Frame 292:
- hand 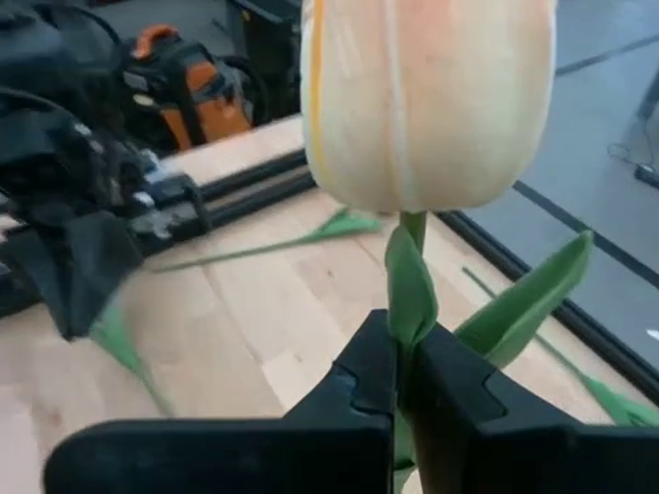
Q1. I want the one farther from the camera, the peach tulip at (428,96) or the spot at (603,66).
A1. spot at (603,66)

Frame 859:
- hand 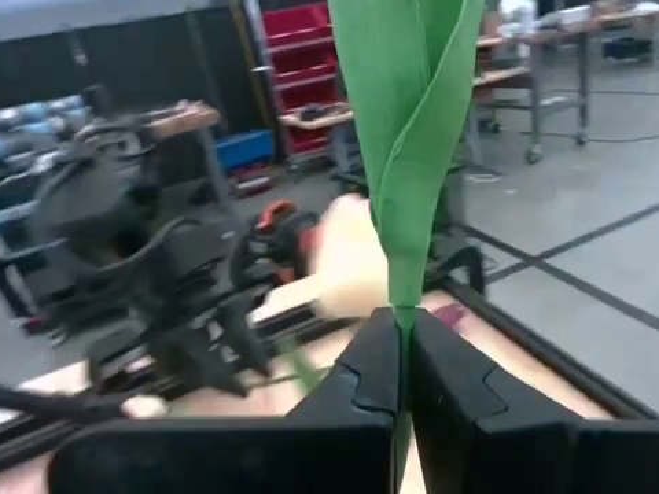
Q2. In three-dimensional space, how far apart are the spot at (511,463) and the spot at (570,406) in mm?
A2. 468

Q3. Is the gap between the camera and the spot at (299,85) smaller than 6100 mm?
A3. Yep

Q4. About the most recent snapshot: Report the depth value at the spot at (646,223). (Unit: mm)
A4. 2298

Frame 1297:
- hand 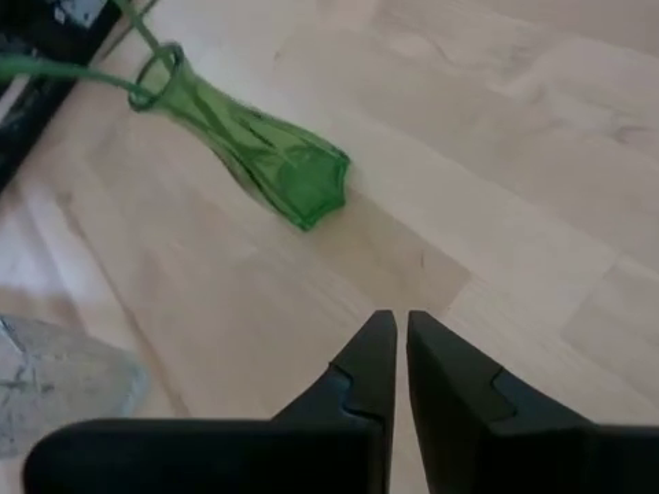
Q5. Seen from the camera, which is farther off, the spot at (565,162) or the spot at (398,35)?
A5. spot at (398,35)

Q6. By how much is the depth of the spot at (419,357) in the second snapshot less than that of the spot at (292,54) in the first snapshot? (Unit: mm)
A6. 1958

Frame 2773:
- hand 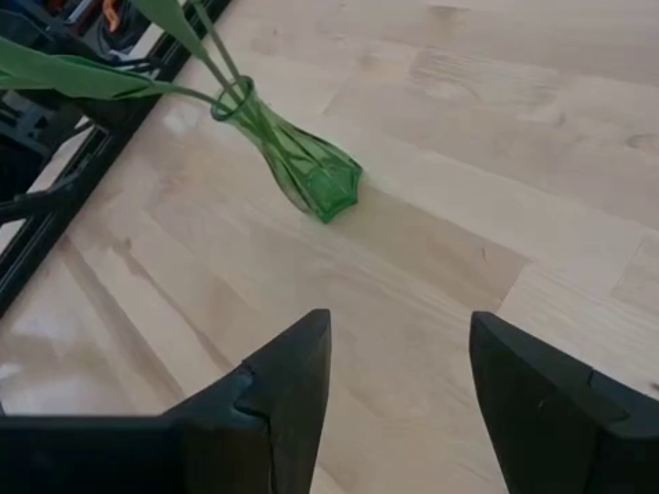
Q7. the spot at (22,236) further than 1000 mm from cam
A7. Nope

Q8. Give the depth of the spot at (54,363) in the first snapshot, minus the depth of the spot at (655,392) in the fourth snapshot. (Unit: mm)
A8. 257

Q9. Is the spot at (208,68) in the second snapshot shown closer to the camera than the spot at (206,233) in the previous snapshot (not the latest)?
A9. Nope

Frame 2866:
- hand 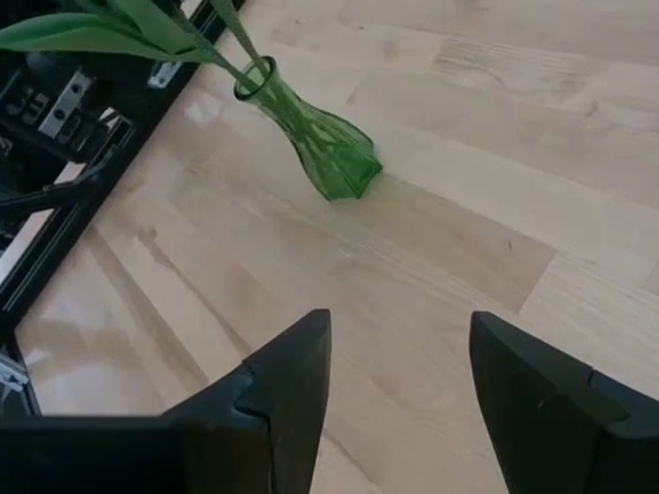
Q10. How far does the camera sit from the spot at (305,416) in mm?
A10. 76

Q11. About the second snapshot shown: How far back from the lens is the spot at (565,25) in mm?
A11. 3148

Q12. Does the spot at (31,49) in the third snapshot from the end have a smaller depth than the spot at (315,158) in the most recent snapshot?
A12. Nope

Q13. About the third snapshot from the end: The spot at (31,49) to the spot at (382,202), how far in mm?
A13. 506

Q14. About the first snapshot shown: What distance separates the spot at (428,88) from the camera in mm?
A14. 78

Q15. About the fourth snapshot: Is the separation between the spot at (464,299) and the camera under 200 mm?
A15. Nope

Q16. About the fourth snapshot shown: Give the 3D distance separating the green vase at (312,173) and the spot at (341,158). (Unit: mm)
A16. 32

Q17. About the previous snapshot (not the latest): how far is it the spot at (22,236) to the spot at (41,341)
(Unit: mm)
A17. 173

